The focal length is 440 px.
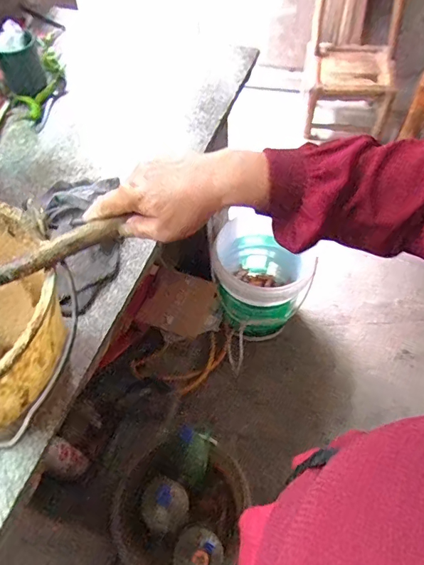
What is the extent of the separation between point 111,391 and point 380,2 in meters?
1.719

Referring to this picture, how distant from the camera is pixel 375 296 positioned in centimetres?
154.4

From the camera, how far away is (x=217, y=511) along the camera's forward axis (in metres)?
1.120

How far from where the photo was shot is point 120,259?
68.3 centimetres

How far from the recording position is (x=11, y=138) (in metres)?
0.843

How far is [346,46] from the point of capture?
1.906 meters

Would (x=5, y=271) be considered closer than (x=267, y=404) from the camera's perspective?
Yes

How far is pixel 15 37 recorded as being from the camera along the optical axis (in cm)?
84.8

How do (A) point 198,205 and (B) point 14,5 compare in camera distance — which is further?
(B) point 14,5

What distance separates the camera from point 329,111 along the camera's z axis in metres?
2.154

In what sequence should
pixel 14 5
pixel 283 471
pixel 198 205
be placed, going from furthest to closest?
pixel 283 471, pixel 14 5, pixel 198 205

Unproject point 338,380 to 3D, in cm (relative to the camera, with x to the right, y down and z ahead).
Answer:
(41.5, 32.4, 142.5)

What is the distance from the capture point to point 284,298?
1.248 metres

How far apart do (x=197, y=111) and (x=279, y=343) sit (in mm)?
846

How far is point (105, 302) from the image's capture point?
2.151ft

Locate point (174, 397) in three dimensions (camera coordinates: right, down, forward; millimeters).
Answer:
(-116, 361, 1368)

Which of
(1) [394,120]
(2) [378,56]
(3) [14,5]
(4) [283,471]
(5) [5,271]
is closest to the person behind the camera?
(5) [5,271]

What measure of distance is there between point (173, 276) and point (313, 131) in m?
1.128

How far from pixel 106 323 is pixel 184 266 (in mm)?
678

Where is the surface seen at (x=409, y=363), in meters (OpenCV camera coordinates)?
(0.655, 0.270, 1.432)

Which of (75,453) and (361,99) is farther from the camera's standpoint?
(361,99)

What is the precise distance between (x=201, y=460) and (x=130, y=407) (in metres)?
0.300

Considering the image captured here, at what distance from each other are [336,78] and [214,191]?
1865mm
